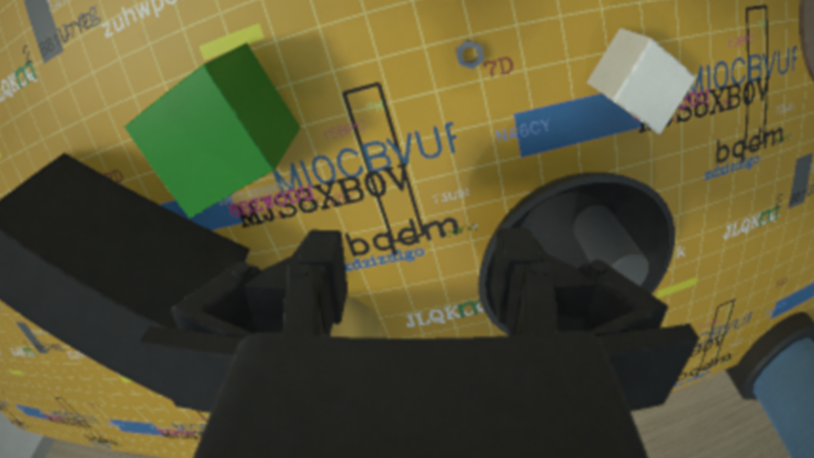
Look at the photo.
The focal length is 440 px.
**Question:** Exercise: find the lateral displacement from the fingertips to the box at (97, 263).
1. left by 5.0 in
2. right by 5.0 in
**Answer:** 1

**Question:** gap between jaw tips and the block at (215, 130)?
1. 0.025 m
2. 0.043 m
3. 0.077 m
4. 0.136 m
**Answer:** 3

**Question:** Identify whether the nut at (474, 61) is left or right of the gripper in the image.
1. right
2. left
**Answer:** 1

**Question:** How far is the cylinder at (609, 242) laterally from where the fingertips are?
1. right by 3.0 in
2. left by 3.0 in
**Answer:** 1

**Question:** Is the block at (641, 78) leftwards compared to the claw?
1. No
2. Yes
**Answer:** 1

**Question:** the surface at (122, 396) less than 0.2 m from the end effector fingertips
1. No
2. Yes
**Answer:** 1

